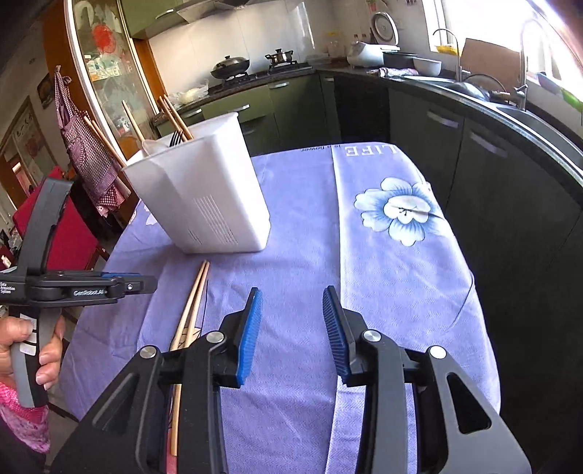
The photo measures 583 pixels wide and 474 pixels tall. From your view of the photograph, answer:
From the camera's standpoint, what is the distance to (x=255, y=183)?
9.70 inches

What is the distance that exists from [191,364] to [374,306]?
17.9 centimetres

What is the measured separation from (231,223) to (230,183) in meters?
0.05

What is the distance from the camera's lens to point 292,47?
1.51 m

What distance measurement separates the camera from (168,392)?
6.1 centimetres

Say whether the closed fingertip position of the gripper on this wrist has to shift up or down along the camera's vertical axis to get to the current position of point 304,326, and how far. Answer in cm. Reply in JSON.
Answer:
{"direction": "down", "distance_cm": 4.4}

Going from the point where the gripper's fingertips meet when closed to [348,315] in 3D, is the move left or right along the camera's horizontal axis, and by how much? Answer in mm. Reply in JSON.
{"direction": "right", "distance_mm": 25}

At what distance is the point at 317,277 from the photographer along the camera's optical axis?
236 millimetres

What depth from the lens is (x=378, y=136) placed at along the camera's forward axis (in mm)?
942

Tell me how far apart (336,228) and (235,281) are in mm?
140

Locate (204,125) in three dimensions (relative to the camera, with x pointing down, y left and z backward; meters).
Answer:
(-0.125, 0.093, -0.209)

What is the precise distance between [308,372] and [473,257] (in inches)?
26.64

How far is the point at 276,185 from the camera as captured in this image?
0.37 meters

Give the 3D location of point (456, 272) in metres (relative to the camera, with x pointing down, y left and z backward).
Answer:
(0.035, -0.182, -0.195)

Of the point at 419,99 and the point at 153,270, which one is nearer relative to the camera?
the point at 153,270

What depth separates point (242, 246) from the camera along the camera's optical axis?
271 millimetres

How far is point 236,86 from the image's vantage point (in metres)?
1.28

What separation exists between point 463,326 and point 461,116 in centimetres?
56.8

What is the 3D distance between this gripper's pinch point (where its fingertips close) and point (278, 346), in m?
0.09

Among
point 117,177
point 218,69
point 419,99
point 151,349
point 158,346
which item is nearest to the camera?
point 151,349

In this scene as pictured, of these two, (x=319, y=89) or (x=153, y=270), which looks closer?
(x=153, y=270)

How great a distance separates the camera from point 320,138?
169.1 cm

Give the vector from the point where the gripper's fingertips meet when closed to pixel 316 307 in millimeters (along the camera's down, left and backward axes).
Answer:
(29, -25, -84)

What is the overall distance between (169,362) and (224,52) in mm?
2259

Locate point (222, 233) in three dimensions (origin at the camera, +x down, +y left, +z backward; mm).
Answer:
(-8, 79, -257)

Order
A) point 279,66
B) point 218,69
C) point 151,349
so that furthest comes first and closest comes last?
point 279,66 → point 218,69 → point 151,349
